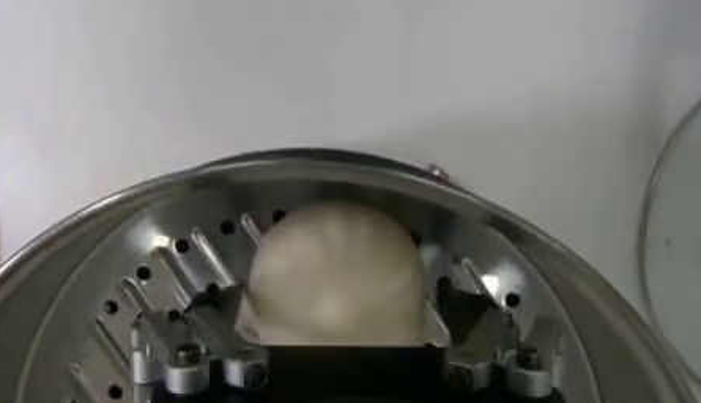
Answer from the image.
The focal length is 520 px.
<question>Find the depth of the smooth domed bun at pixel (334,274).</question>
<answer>8.0 inches</answer>
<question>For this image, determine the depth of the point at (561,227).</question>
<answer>15.5 inches</answer>
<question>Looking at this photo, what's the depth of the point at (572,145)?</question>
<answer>15.3 inches</answer>
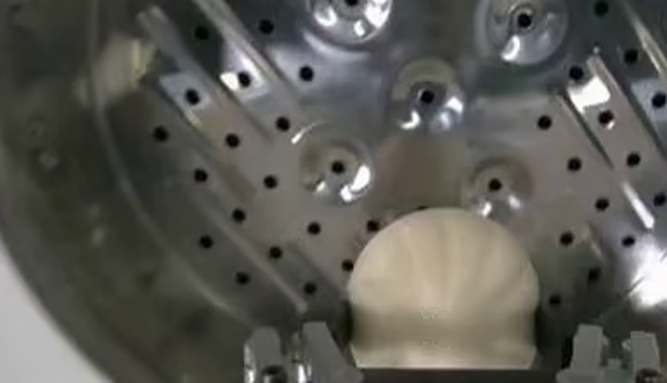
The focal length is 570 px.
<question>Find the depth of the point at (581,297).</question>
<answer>10.4 inches</answer>
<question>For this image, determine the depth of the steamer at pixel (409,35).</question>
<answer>8.9 inches</answer>
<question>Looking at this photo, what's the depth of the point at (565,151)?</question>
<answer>9.3 inches</answer>
